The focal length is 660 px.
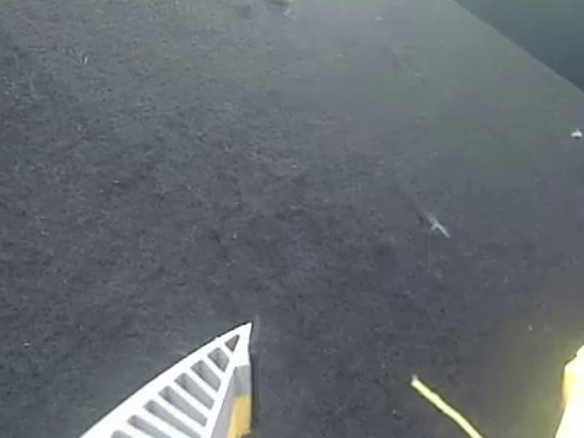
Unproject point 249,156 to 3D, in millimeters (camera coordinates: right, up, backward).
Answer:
(-19, 28, -296)

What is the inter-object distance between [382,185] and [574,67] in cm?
46.8

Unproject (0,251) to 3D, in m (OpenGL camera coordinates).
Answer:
(-0.101, -0.011, -0.235)

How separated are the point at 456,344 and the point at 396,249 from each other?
48 millimetres

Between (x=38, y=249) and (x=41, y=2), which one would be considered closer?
(x=38, y=249)

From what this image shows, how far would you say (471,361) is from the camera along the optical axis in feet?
0.832

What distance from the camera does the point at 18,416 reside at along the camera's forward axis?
20.1cm

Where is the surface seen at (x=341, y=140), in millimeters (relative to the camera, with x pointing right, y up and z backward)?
(24, 38, -319)

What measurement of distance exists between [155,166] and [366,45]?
0.161m

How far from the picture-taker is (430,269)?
0.280 metres

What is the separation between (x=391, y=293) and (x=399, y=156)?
0.277ft

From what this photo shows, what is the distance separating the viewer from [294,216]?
0.280 meters

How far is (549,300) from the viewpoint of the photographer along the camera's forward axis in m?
0.285

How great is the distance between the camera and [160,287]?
24.1cm

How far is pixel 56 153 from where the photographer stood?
26.9cm

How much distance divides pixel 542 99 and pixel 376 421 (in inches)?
9.77

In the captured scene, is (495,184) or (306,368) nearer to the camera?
(306,368)

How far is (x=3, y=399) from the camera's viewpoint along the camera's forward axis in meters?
0.203

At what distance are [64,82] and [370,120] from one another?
145 mm

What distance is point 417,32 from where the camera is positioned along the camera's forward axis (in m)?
0.404
